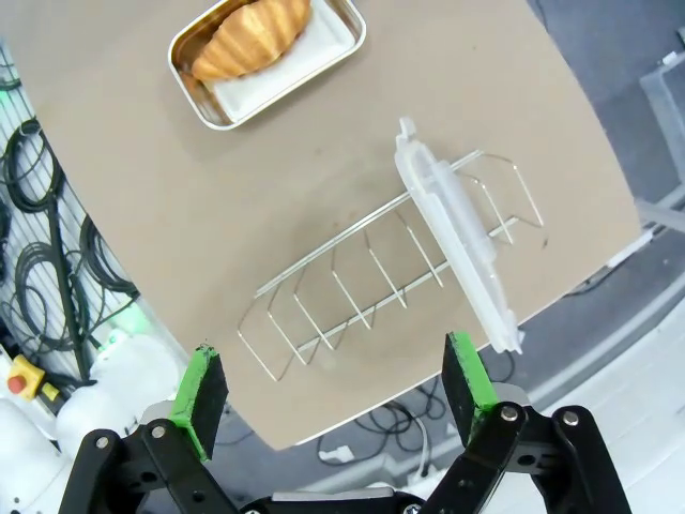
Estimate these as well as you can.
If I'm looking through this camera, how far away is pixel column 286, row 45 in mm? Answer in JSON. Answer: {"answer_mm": 359}
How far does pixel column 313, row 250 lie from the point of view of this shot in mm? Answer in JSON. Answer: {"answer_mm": 437}
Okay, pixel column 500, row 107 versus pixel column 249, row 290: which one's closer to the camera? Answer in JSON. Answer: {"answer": "pixel column 500, row 107"}
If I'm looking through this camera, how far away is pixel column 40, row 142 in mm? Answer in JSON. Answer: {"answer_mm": 548}
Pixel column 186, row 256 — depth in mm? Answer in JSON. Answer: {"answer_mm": 448}
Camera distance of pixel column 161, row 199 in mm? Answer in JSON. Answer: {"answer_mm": 431}
